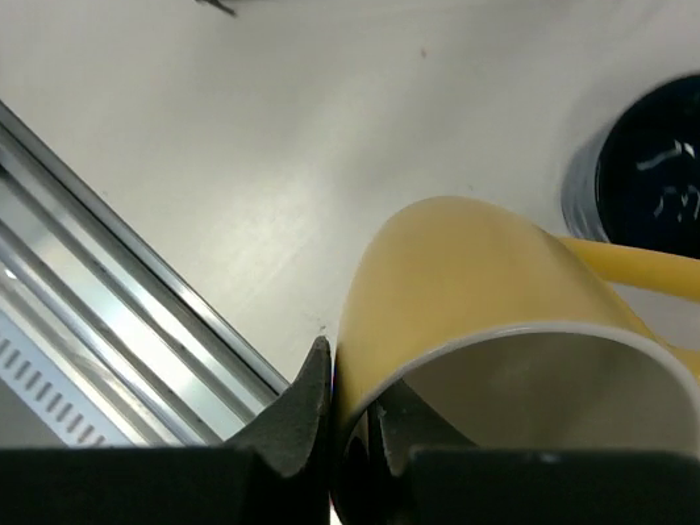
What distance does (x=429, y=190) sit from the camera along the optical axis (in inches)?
12.14

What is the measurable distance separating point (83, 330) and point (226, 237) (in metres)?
0.125

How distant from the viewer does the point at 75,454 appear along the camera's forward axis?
3.4 cm

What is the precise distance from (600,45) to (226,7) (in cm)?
22.4

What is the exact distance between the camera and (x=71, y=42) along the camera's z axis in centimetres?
34.6

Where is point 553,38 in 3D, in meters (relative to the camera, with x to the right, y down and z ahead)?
(0.115, -0.127, 0.291)

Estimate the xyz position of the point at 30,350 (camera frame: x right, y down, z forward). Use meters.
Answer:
(-0.226, 0.063, 0.363)

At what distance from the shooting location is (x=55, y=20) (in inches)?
13.65

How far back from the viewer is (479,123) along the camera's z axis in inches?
11.85

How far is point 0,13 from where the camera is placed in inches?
13.94

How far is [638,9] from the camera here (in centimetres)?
28.2

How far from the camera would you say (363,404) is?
3.81 inches

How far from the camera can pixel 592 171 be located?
21.9 centimetres

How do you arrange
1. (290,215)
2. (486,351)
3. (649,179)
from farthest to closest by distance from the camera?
(290,215) → (649,179) → (486,351)

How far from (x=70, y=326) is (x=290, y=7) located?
0.258m

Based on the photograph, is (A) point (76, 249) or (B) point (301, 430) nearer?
(B) point (301, 430)

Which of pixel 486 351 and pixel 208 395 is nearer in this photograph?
pixel 486 351

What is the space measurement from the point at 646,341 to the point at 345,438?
0.199ft

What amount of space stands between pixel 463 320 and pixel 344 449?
3.5cm

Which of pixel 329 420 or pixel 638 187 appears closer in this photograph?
pixel 329 420

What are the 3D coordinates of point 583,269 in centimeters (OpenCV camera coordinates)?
(6.0, 0.2, 13.0)

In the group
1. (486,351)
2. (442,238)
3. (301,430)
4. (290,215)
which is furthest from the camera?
(290,215)

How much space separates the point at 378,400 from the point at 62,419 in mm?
348
